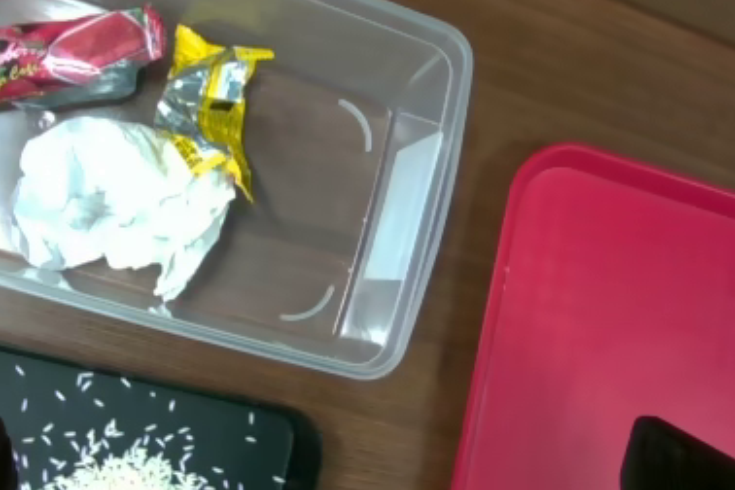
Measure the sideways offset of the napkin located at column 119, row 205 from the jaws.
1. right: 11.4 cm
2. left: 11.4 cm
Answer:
2. left: 11.4 cm
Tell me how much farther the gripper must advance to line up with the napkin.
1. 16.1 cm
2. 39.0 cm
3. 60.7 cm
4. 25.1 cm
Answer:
4. 25.1 cm
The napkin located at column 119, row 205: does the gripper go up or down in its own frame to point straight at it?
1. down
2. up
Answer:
1. down
